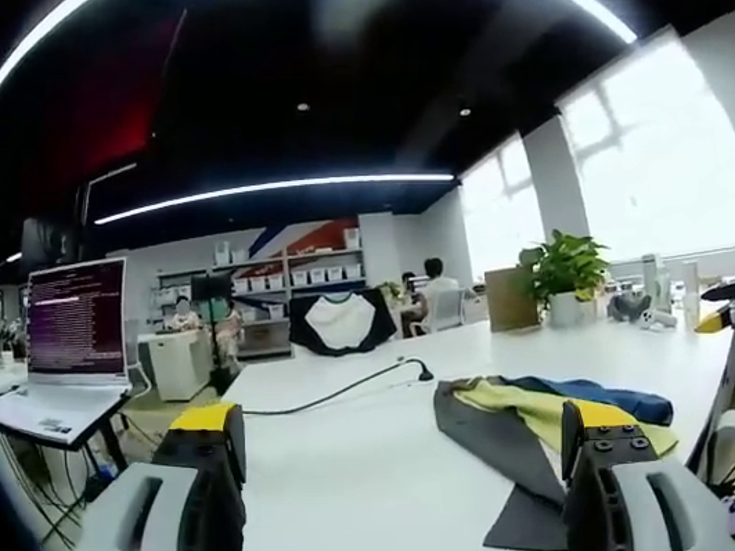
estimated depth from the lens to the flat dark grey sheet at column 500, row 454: 29cm
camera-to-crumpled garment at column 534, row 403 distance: 35cm
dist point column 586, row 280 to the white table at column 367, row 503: 104cm
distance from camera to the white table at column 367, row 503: 25cm
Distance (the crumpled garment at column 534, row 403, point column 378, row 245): 522cm
